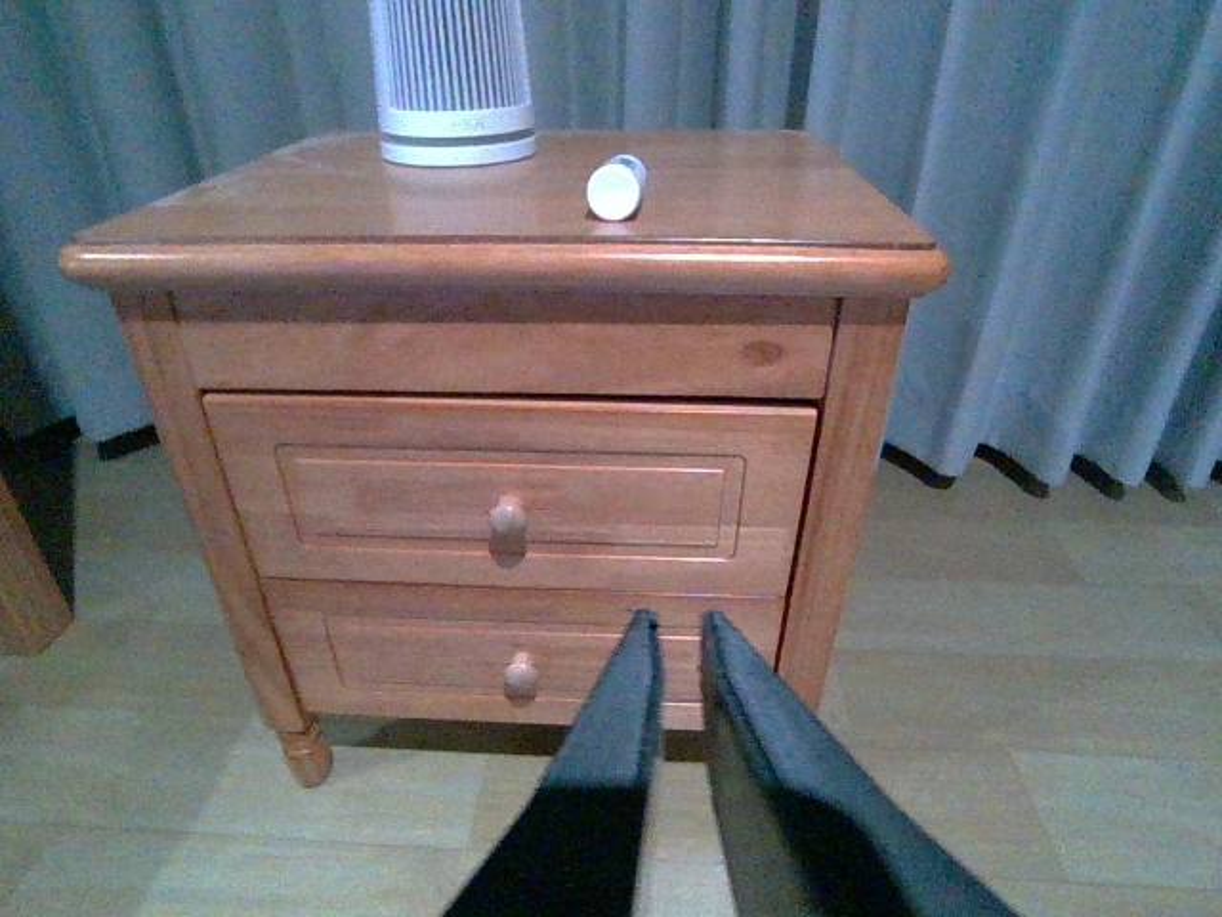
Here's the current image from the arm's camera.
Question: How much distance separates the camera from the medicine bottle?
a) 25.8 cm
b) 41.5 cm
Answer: b)

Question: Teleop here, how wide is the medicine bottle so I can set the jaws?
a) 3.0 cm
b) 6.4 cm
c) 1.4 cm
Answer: a)

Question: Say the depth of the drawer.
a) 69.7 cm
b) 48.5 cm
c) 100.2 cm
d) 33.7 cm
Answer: b)

